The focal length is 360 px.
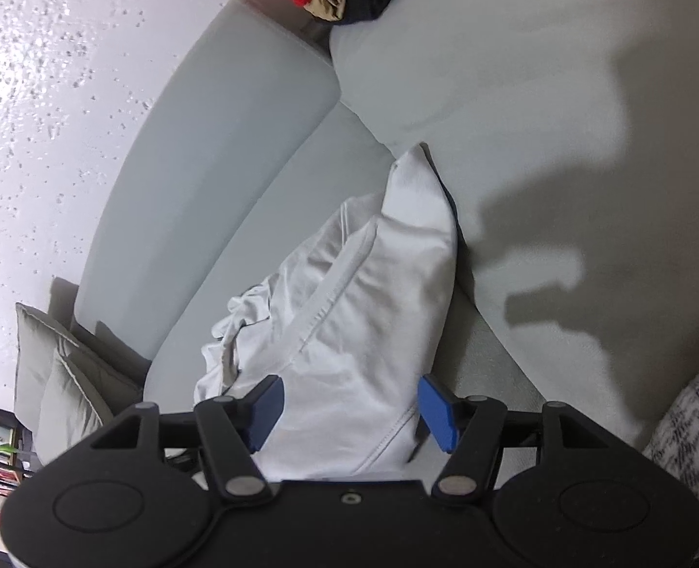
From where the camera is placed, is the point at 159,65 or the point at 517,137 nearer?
the point at 517,137

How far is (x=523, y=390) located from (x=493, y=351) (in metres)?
0.03

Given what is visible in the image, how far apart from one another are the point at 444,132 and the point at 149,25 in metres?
0.61

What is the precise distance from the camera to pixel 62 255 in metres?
0.74

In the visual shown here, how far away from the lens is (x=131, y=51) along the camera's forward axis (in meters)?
0.49

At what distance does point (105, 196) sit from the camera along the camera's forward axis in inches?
27.13

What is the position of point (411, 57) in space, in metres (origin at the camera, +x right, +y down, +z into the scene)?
(0.058, -0.216, 0.291)

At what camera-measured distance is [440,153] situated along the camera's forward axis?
0.27m

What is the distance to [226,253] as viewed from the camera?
1.945 feet

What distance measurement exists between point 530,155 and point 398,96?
7.08 inches

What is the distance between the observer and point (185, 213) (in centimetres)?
61.9

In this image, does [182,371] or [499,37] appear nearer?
[499,37]

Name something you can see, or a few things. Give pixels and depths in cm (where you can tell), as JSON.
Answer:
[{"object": "knit fabric", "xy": [695, 447]}, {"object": "seat cushion", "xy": [515, 106], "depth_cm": 19.2}]

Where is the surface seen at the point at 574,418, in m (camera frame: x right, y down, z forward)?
(0.058, 0.034, 0.075)

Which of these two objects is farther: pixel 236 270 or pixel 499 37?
pixel 236 270

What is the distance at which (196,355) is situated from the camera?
549 mm

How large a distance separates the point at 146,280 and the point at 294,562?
2.608 feet

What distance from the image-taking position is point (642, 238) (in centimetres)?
12.2
